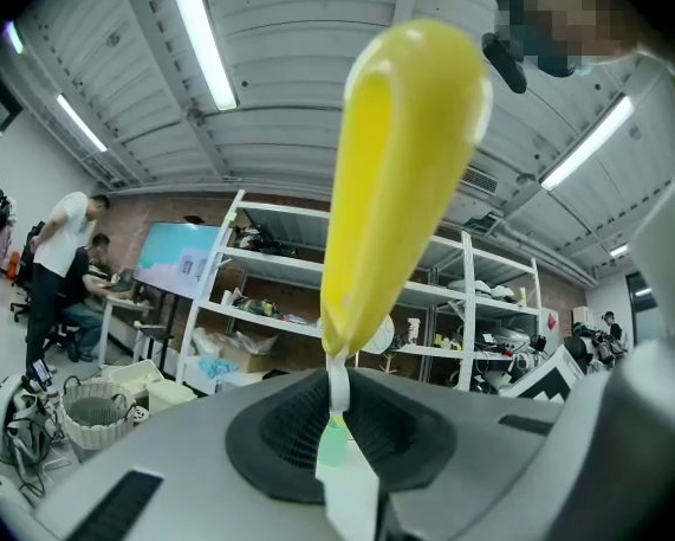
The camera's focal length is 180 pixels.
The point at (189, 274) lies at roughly 135 cm from the camera.
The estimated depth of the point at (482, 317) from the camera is 174 cm.
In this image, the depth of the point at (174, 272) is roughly 135 cm.
